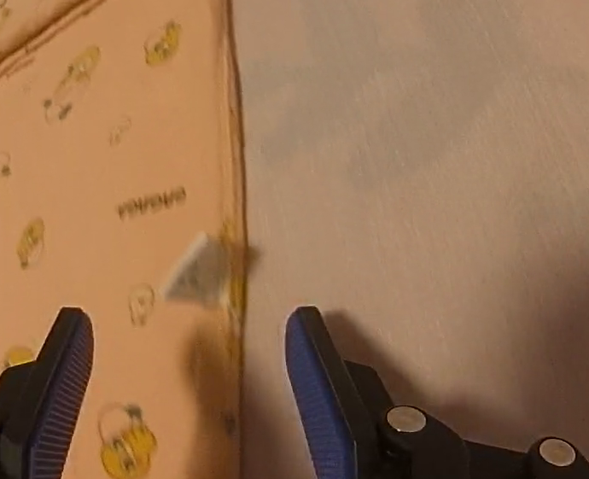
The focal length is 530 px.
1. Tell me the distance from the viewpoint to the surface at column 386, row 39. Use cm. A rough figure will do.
15 cm
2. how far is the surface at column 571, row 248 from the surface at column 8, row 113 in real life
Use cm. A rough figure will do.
31 cm
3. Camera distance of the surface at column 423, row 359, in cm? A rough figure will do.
12 cm
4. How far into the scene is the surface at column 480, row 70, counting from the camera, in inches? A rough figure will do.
5 in
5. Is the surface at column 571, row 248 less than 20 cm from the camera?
yep
